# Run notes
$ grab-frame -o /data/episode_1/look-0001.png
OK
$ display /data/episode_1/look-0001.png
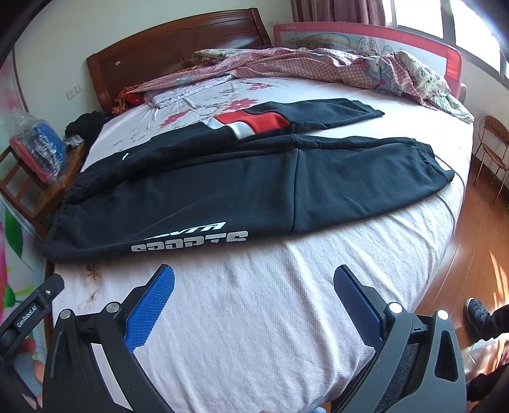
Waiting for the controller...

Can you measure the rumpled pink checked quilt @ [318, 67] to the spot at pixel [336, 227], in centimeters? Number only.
77.4

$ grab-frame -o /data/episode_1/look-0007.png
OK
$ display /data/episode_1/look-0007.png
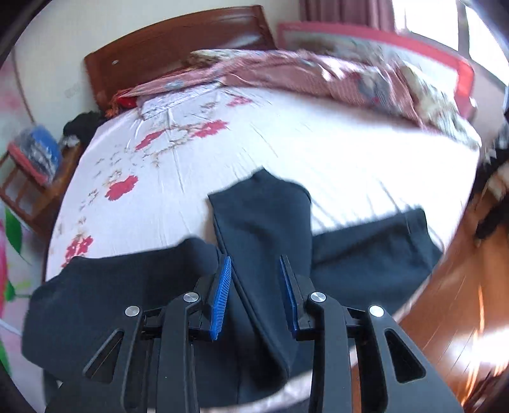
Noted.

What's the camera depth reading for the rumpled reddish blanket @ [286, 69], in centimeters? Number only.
66.8

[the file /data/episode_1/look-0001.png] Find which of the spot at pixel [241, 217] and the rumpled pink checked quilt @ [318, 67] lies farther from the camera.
rumpled pink checked quilt @ [318, 67]

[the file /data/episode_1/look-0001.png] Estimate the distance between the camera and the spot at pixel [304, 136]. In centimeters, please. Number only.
31.8

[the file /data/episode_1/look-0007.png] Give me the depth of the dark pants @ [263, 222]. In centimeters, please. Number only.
27.7

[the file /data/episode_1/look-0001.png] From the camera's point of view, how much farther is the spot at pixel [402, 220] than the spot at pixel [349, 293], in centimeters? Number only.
11.7

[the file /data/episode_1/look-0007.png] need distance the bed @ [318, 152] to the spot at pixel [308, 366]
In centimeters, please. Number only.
38.3

